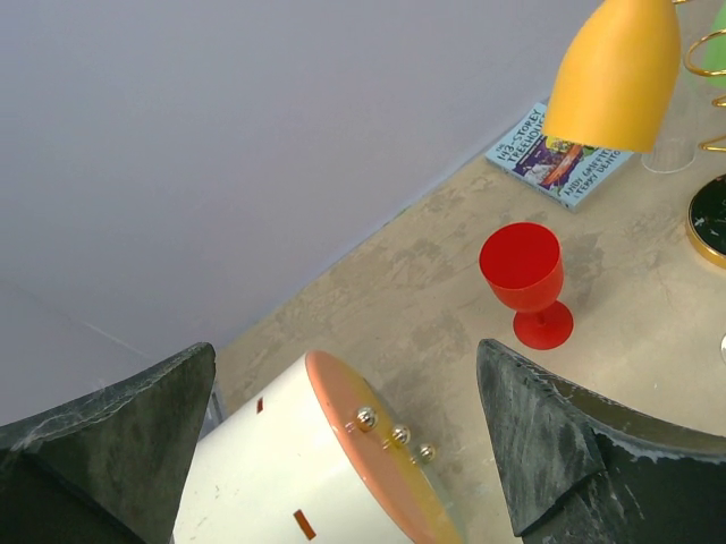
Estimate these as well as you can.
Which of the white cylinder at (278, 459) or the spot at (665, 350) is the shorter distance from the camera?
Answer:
white cylinder at (278, 459)
